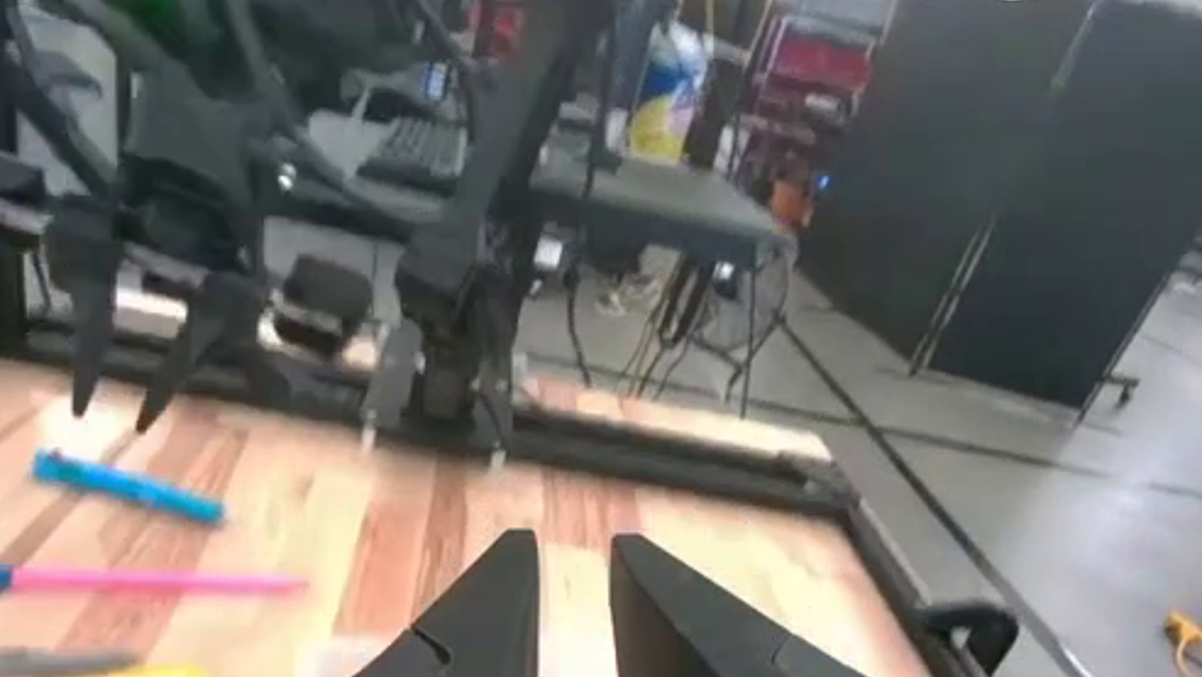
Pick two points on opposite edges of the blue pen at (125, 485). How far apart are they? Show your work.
Actual span ≈ 12.9 cm
Edge pixels: (36, 463), (223, 511)
Apparent span = sqrt((223 - 36)^2 + (511 - 463)^2) = 193 px
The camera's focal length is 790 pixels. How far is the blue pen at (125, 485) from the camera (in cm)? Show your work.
Depth = focal length * actual span / apparent span = 790 * 12.9 / 193 = 52.8 cm
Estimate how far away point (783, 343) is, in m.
4.14
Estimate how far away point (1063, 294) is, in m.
3.71
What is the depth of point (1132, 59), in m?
3.24
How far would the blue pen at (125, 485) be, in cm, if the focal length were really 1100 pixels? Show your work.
Depth = focal length * actual span / apparent span = 1100 * 12.9 / 193 = 73.5 cm
